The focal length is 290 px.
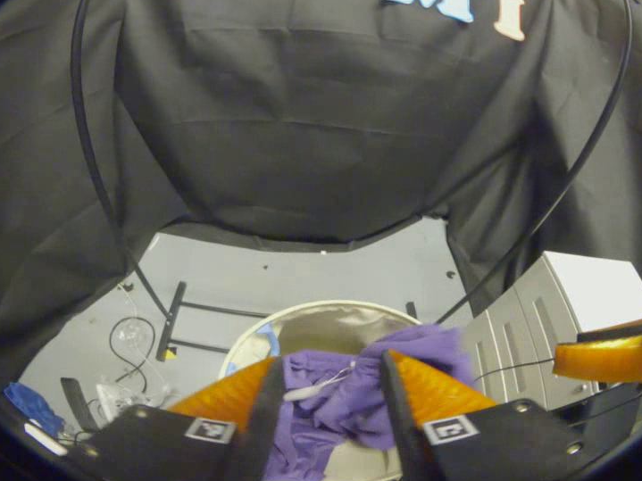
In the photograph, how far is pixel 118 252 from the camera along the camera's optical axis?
0.885 m

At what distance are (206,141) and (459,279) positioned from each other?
49.03 inches

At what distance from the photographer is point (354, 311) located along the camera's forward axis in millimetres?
477

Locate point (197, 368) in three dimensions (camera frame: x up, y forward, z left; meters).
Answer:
(-0.477, 0.777, 0.394)

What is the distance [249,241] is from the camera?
1.184m

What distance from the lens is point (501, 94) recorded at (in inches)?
30.12

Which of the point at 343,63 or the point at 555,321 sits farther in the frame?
the point at 343,63

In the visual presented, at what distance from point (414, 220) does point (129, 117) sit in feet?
4.315

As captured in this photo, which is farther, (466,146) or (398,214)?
(398,214)

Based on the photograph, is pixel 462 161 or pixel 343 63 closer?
pixel 343 63

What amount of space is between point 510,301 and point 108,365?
1.257 metres

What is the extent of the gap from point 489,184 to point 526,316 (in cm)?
84.6

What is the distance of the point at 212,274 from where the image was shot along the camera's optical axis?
3.415ft

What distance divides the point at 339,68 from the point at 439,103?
0.369 meters

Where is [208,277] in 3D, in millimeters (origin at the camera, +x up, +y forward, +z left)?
(-166, 1030, 431)

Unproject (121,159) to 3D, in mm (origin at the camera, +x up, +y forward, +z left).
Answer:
(320, 826, 741)

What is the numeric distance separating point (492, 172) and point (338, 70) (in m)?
0.868

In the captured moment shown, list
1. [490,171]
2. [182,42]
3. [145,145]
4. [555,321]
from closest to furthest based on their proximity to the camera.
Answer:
[555,321] < [182,42] < [145,145] < [490,171]

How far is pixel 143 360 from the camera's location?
2.427 ft

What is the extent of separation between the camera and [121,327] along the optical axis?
79.7cm

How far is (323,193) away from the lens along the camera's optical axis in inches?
42.29

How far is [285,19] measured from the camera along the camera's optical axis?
1.941 ft

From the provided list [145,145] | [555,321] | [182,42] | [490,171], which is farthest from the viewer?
[490,171]
